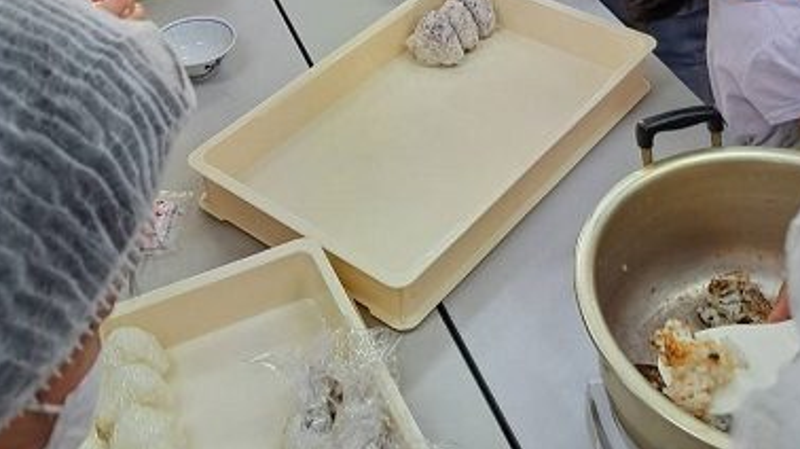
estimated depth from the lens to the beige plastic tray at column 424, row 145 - 172.4 cm
